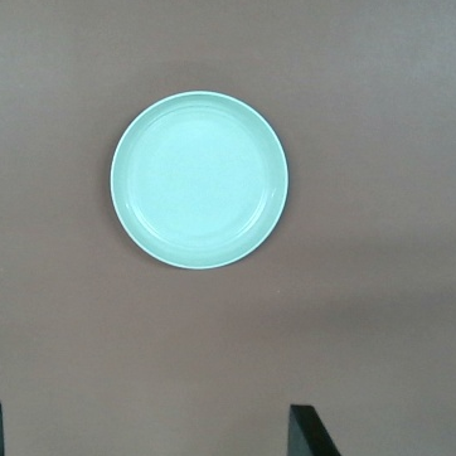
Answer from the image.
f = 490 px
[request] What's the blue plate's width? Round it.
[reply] 20 cm.
